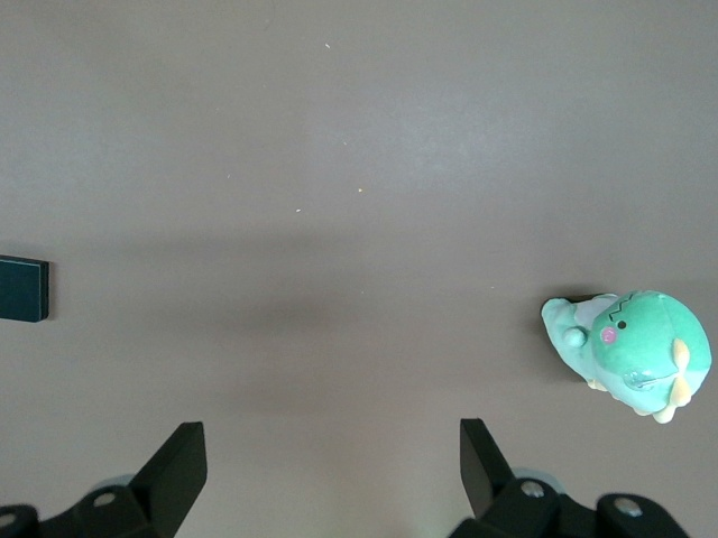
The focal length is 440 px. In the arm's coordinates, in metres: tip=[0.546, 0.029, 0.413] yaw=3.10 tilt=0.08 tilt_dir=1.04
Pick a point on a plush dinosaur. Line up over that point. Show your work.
Plush dinosaur: pixel (636, 346)
Spot straight below the gripper: (362, 257)
Gap right in the picture ≈ 0.271 m
Gap up in the picture ≈ -0.064 m
Picture right, in the arm's axes = (cos(yaw), sin(yaw)) = (cos(3.10), sin(3.10)) = (-0.999, 0.042)
Picture up, in the arm's axes = (-sin(yaw), cos(yaw)) = (-0.042, -0.999)
Move = gap right * picture right + gap up * picture up = 0.271 * (-0.999, 0.042) + (-0.064) * (-0.042, -0.999) = (-0.268, 0.075) m
Goal = tip + move = (0.546, 0.029) + (-0.268, 0.075) = (0.278, 0.104) m
Length of the move = sqrt((-0.268)^2 + 0.075^2) = 0.278 m
Lined up to begin with (within 0.02 m)? 0.278 >= 0.02, so no
